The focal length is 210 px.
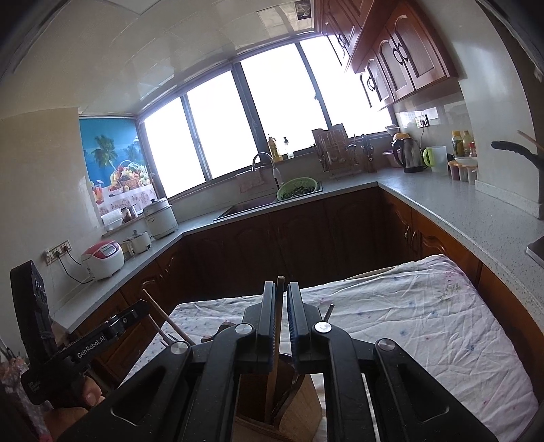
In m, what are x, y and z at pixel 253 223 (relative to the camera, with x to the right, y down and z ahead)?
(-0.154, -0.068, 1.382)

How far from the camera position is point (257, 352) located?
0.235 ft

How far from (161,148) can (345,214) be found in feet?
7.07

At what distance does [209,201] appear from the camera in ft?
6.68

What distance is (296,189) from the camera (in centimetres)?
157.1

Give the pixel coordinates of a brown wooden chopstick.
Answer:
(278, 326)

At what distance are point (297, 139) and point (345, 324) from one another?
1.80 meters

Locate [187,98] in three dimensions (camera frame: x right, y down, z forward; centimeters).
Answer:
(-98.6, -149.4, 181.7)

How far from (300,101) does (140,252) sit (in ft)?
6.21

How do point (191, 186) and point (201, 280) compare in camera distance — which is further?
point (191, 186)

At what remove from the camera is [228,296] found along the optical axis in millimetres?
1663

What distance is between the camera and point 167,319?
8.55 inches

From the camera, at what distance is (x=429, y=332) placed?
25.4cm

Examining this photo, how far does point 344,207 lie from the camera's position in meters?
1.23

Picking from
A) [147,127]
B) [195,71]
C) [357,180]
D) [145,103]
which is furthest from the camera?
[147,127]

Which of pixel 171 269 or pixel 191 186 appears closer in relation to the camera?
pixel 171 269

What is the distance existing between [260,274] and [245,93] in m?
1.71

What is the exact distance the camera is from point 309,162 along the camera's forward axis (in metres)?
1.67
